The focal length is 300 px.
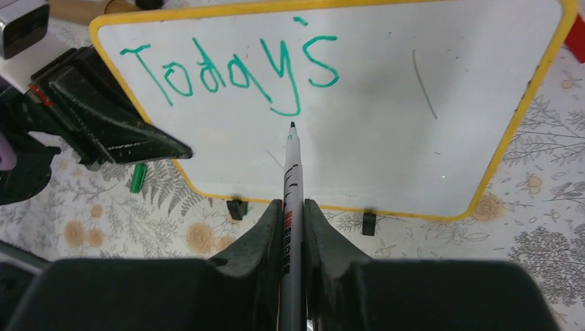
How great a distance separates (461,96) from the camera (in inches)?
7.78

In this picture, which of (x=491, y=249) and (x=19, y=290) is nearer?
(x=491, y=249)

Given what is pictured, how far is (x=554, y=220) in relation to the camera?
28.5 centimetres

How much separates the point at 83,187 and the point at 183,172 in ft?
0.733

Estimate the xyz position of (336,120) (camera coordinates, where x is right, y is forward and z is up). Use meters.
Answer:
(0.032, 0.231, 0.037)

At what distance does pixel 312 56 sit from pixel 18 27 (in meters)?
0.211

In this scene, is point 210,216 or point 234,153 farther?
point 210,216

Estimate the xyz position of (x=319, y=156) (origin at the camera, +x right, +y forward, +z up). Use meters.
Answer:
(0.021, 0.265, 0.011)

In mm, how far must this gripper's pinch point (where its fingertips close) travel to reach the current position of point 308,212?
25

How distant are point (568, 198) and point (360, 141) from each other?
8.57 inches

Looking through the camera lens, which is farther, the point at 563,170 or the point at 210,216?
the point at 210,216

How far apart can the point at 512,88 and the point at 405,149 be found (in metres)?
0.081

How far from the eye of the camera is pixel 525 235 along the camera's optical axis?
0.956ft

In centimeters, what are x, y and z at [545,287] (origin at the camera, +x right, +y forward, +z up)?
(24.3, 28.7, -11.5)

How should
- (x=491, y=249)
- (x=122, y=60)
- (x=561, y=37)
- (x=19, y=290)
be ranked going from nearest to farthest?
(x=561, y=37) → (x=122, y=60) → (x=491, y=249) → (x=19, y=290)

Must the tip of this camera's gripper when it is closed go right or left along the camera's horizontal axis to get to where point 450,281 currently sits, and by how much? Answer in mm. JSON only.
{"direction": "right", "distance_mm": 18}

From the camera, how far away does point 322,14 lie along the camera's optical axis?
17.3 cm

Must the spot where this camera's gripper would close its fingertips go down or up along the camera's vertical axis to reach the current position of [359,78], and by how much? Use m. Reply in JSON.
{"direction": "up", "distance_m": 0.079}

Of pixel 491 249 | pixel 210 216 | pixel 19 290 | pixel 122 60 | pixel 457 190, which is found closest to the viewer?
pixel 122 60

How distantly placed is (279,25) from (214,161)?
0.161 metres

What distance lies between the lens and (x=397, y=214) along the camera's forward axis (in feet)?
1.009

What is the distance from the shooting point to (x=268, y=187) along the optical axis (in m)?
0.316

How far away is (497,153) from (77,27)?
0.564 meters

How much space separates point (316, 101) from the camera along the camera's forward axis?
0.722ft

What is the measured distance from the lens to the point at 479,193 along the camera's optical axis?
25.5 centimetres

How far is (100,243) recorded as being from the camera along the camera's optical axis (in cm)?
43.1

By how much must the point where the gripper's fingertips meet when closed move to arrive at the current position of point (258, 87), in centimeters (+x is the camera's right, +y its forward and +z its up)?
(-2.7, 7.2, 7.8)
